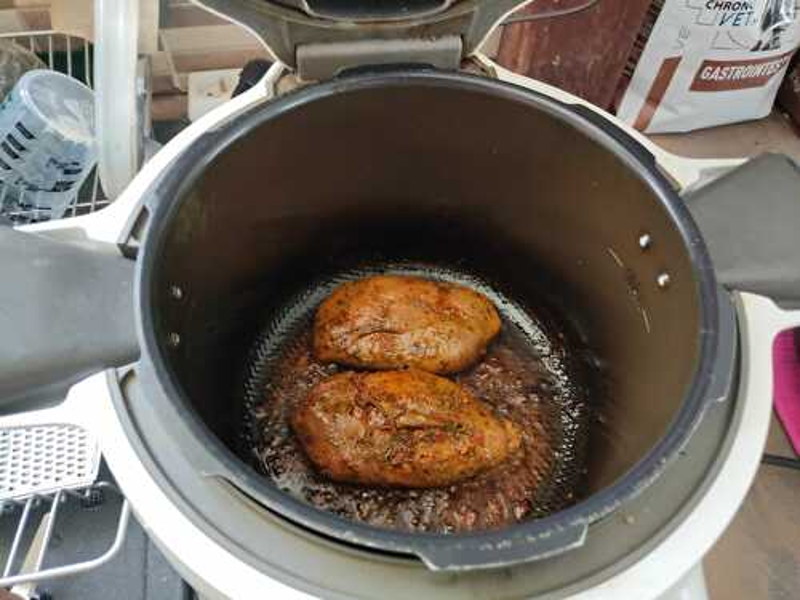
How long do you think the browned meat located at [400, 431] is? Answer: about 0.140 meters
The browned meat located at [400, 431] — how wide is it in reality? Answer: about 0.069 meters
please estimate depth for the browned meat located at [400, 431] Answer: about 0.676 meters
